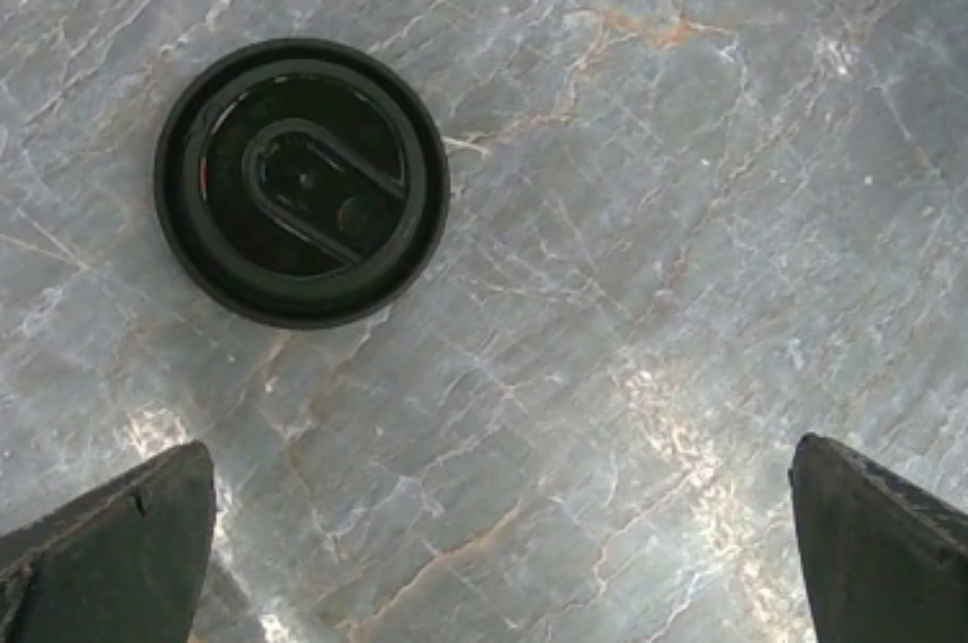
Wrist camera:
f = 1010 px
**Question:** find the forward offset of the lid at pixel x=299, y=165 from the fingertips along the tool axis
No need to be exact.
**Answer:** 15 cm

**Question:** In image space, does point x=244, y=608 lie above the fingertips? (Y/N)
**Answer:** N

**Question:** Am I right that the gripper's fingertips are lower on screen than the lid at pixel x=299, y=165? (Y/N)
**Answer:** Y

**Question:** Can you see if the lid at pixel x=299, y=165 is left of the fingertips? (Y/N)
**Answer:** Y

